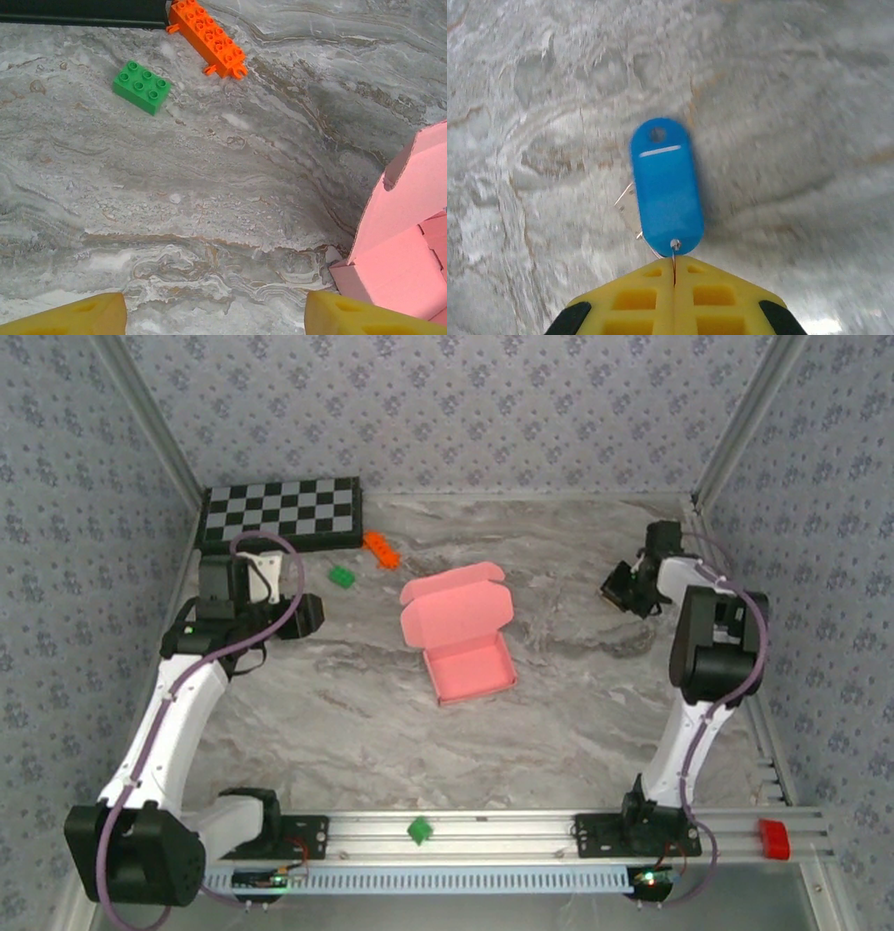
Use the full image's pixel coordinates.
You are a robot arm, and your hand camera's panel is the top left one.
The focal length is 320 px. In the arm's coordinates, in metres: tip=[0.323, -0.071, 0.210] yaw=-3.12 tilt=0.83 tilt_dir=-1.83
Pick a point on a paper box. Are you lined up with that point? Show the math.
Paper box: at (410, 249)
Spot straight below the gripper: (149, 306)
Error right in the picture ≈ 0.300 m
Error up in the picture ≈ 0.063 m
Picture right, in the arm's axes = (cos(yaw), sin(yaw)) = (cos(-3.12), sin(-3.12)) = (-1.000, -0.022)
Picture up, in the arm's axes = (-sin(yaw), cos(yaw)) = (0.022, -1.000)
Move = error right × picture right + error up × picture up = 0.300 × (-1.000, -0.022) + 0.063 × (0.022, -1.000) = (-0.299, -0.070) m
Target = tip + move = (0.323, -0.071) + (-0.299, -0.070) = (0.024, -0.141) m
Length of the move = √((-0.299)² + (-0.070)²) = 0.307 m
Lined up (within 0.02 m)? 0.307 ≥ 0.02, so no
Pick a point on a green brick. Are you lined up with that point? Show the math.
Green brick: at (141, 86)
Spot straight below the gripper: (149, 306)
Error right in the picture ≈ -0.023 m
Error up in the picture ≈ 0.202 m
Picture right, in the arm's axes = (cos(yaw), sin(yaw)) = (cos(-3.12), sin(-3.12)) = (-1.000, -0.022)
Picture up, in the arm's axes = (-sin(yaw), cos(yaw)) = (0.022, -1.000)
Move = error right × picture right + error up × picture up = -0.023 × (-1.000, -0.022) + 0.202 × (0.022, -1.000) = (0.027, -0.201) m
Target = tip + move = (0.323, -0.071) + (0.027, -0.201) = (0.350, -0.272) m
Length of the move = √(0.027² + (-0.201)²) = 0.203 m
Lined up (within 0.02 m)? 0.203 ≥ 0.02, so no
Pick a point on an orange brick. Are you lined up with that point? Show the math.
Orange brick: at (207, 35)
Spot straight below the gripper: (149, 306)
Error right in the picture ≈ 0.042 m
Error up in the picture ≈ 0.283 m
Picture right, in the arm's axes = (cos(yaw), sin(yaw)) = (cos(-3.12), sin(-3.12)) = (-1.000, -0.022)
Picture up, in the arm's axes = (-sin(yaw), cos(yaw)) = (0.022, -1.000)
Move = error right × picture right + error up × picture up = 0.042 × (-1.000, -0.022) + 0.283 × (0.022, -1.000) = (-0.036, -0.284) m
Target = tip + move = (0.323, -0.071) + (-0.036, -0.284) = (0.287, -0.355) m
Length of the move = √((-0.036)² + (-0.284)²) = 0.286 m
Lined up (within 0.02 m)? 0.286 ≥ 0.02, so no
